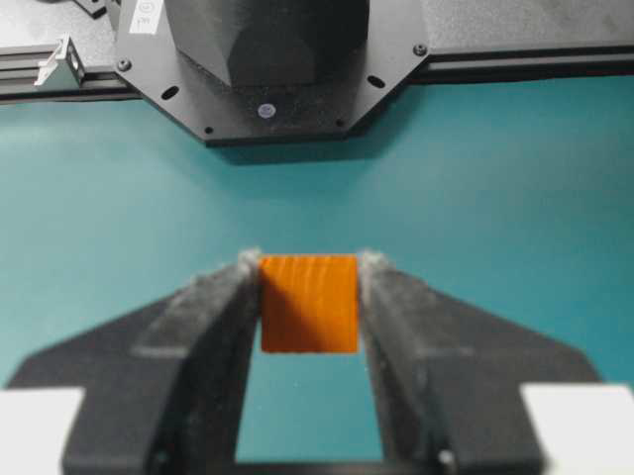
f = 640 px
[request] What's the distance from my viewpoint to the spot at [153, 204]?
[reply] 363 millimeters.
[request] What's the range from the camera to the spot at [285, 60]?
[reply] 364 millimeters.
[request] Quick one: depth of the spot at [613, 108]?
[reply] 392 millimeters.
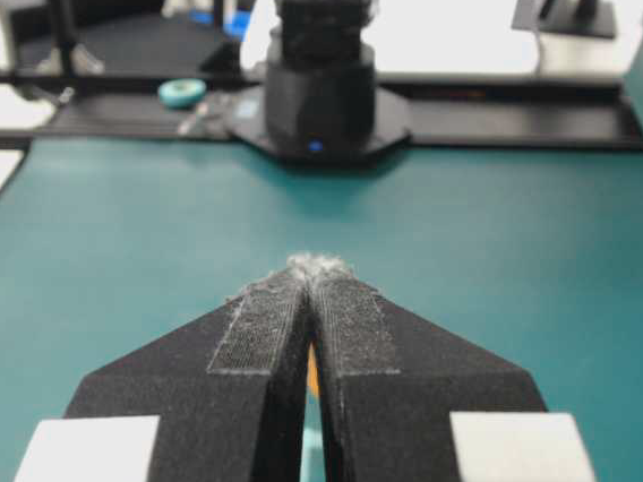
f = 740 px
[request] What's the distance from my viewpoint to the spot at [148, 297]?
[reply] 585 millimeters.
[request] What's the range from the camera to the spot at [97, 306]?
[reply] 575 millimeters.
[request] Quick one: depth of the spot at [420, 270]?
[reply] 624 millimeters.
